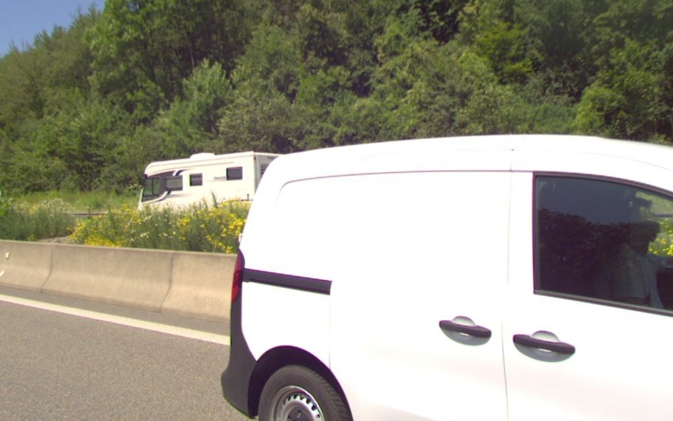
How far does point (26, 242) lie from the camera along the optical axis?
1218 cm

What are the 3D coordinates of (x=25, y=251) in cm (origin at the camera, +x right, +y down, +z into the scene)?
(-571, 74, 1198)

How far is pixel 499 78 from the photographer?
41.7 meters

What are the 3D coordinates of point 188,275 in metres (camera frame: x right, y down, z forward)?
(-2.00, 0.84, 8.89)

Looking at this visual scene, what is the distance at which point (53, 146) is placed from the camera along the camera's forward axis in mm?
67271

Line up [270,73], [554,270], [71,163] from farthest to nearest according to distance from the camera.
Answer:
1. [71,163]
2. [270,73]
3. [554,270]

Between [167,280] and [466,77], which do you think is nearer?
[167,280]

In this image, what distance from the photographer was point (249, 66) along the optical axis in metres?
58.6

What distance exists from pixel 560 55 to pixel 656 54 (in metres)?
7.97

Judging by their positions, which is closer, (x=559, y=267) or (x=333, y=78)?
(x=559, y=267)

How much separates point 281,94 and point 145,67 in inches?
752

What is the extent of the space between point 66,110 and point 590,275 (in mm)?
71362

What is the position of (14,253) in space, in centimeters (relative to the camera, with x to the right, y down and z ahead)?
(-607, 77, 1228)

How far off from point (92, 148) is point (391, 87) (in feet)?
111

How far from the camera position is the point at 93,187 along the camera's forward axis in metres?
62.5

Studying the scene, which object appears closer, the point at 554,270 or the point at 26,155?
the point at 554,270

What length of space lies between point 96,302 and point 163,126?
46.2 meters

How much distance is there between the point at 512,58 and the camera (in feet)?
139

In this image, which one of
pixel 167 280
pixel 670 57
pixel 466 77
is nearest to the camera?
pixel 167 280

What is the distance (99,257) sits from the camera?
34.0ft

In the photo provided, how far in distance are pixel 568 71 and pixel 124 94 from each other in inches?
1769

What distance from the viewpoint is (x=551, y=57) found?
3907 cm

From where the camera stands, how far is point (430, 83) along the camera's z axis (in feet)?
128
